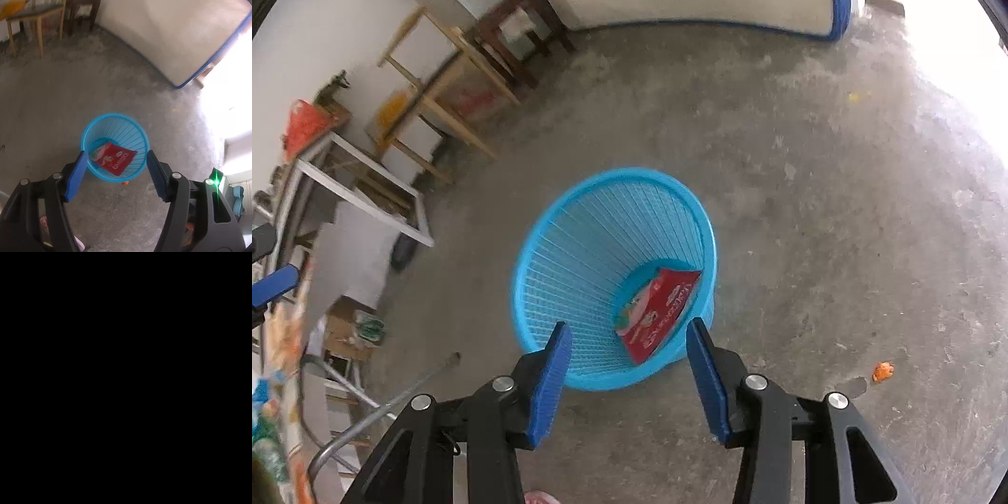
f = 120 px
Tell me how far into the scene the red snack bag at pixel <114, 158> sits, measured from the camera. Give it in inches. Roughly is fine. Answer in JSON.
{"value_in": 20}
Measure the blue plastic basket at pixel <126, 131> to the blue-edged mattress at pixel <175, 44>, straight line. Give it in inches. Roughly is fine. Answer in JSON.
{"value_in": 36}
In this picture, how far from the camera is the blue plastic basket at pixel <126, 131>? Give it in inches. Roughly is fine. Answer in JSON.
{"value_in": 21}
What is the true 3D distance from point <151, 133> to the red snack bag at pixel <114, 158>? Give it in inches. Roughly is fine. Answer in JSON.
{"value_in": 14}
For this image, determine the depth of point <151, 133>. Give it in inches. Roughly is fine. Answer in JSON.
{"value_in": 30}
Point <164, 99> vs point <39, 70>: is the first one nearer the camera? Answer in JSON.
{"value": false}
